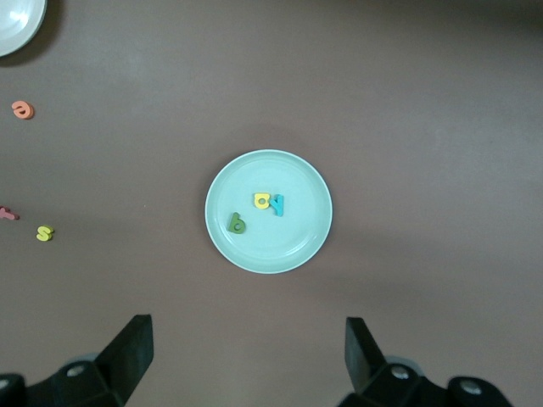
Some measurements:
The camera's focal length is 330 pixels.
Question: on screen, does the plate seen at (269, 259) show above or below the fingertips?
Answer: The plate seen at (269, 259) appears above the fingertips in the camera image.

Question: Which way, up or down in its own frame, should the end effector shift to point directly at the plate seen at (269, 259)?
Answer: Move down.

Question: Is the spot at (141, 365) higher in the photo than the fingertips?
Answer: No.

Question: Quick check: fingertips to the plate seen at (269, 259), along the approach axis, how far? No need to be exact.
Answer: Looks like 0.37 metres.

